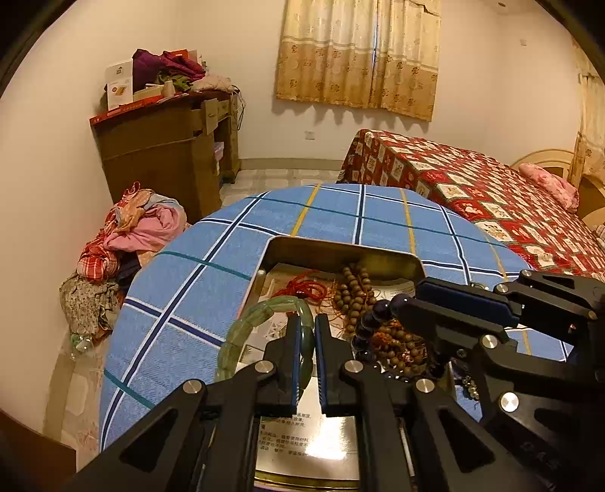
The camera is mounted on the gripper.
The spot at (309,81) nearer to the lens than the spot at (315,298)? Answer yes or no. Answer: no
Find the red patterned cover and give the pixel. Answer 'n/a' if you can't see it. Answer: (492,196)
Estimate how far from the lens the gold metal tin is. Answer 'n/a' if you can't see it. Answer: 0.220 metres
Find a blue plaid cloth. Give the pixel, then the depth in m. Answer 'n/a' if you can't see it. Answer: (211,272), 0.225 metres
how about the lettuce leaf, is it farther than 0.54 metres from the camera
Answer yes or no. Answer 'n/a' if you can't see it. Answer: n/a
